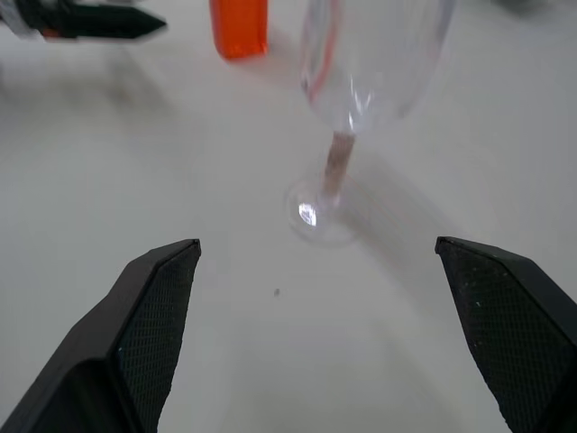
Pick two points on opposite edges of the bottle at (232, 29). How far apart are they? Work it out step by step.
Real size ≈ 5.7 cm
Edges: (213, 29), (266, 29)
Apparent size = 266 - 213 = 53 px
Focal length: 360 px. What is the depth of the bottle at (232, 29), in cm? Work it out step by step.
Depth = focal length × real size / apparent size = 360 × 5.7 / 53 = 38.7 cm
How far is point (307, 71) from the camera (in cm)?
18.4
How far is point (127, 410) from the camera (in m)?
0.06
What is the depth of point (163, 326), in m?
0.07
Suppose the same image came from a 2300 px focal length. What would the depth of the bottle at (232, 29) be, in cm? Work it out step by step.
Depth = focal length × real size / apparent size = 2300 × 5.7 / 53 = 247.4 cm
